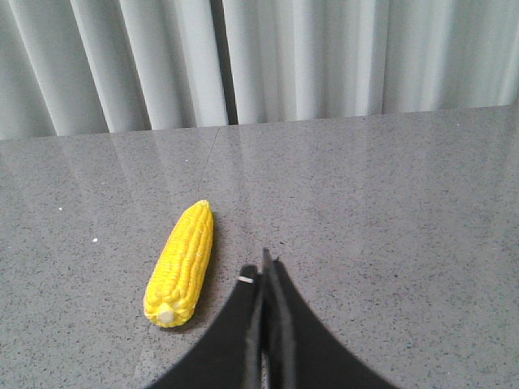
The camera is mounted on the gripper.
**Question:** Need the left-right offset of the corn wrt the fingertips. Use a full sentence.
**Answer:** The left-right offset of the corn with respect to the end effector is 8 cm to the left.

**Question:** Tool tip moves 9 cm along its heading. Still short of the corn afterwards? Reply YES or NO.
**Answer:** YES

